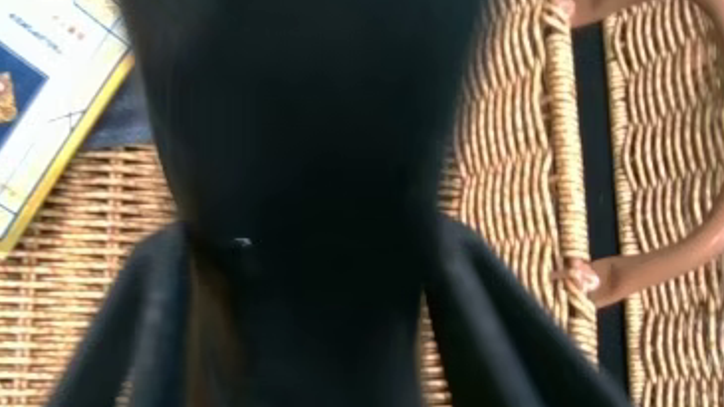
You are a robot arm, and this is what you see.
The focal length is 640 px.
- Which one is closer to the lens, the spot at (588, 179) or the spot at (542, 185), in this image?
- The spot at (542, 185) is nearer the lens.
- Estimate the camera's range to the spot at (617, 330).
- Close to 33.8 cm.
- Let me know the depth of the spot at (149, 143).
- Around 23.9 cm.
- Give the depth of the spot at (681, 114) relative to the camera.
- Around 33.3 cm.
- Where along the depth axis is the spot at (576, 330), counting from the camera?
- Around 23.7 cm.
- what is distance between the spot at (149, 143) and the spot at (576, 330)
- Approximately 16.9 cm.
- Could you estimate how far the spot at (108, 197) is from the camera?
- About 22.7 cm from the camera.
